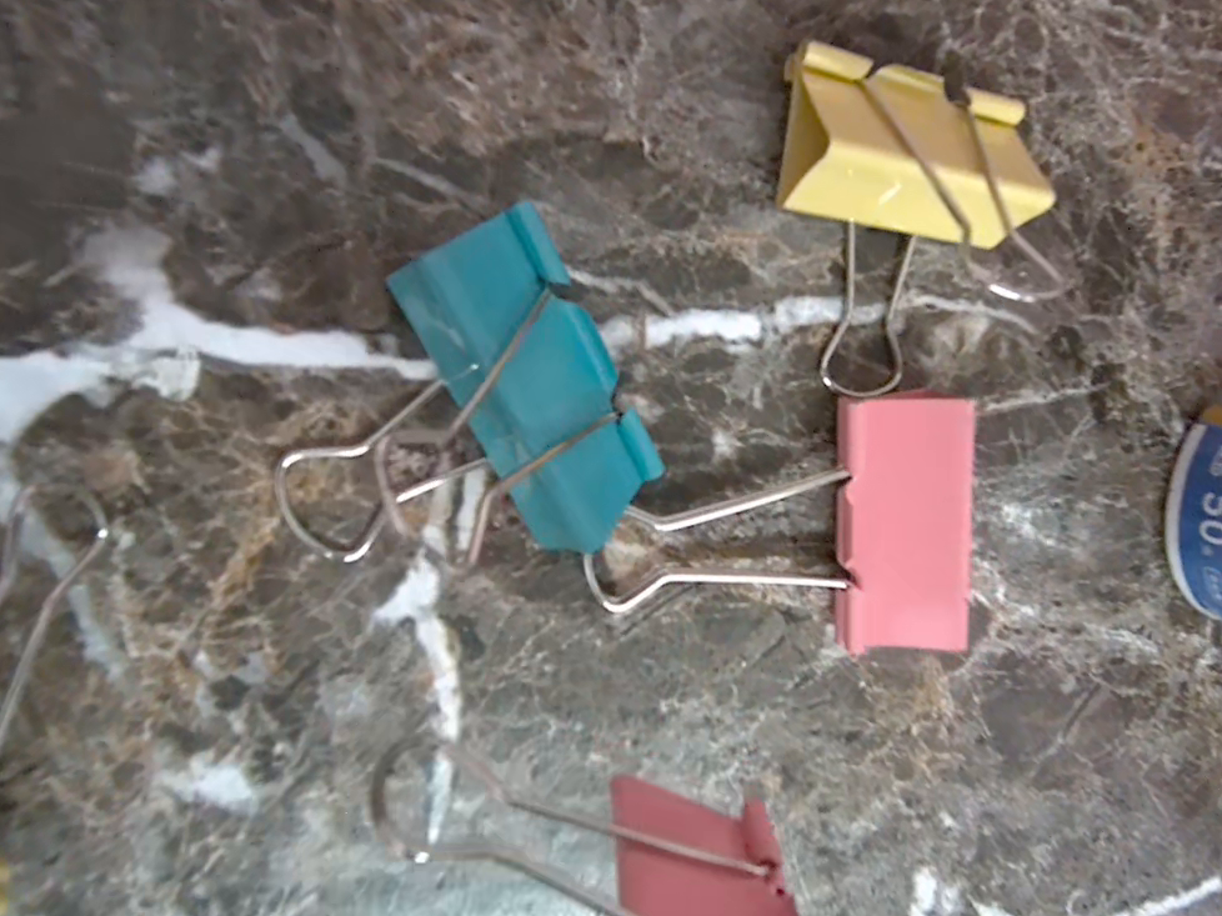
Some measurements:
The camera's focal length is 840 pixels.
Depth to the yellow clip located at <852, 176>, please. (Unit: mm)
It's 150 millimetres away.

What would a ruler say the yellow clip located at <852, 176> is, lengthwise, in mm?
My estimate is 51 millimetres.

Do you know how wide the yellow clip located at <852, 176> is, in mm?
Best guess: 30 millimetres.

